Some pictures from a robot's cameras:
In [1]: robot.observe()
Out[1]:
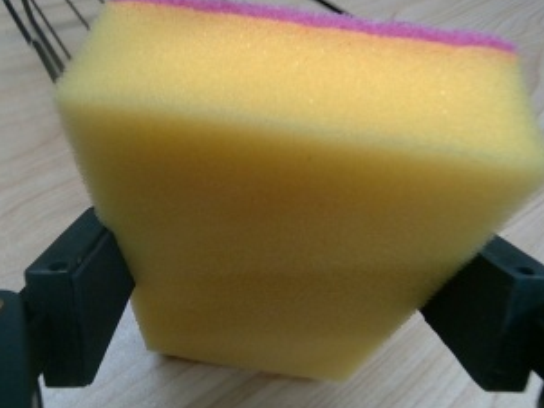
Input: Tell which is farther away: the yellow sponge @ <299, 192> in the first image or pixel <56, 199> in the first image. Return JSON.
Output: {"answer": "pixel <56, 199> in the first image"}
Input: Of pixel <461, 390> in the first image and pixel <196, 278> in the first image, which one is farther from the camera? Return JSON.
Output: {"answer": "pixel <461, 390> in the first image"}
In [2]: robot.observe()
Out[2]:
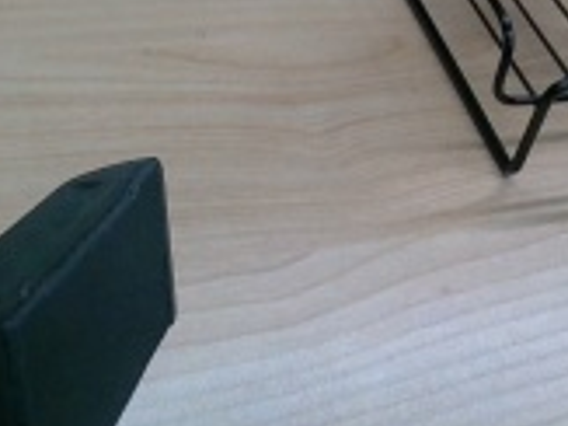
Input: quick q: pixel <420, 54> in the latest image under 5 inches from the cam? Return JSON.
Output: {"answer": false}
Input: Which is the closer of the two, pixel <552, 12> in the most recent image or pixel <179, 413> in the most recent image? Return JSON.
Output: {"answer": "pixel <179, 413> in the most recent image"}
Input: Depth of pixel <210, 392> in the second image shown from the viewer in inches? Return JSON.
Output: {"answer_in": 7.7}
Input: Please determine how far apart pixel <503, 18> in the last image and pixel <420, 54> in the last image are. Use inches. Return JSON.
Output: {"answer_in": 1.4}
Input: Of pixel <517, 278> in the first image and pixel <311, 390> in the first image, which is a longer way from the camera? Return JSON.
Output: {"answer": "pixel <311, 390> in the first image"}
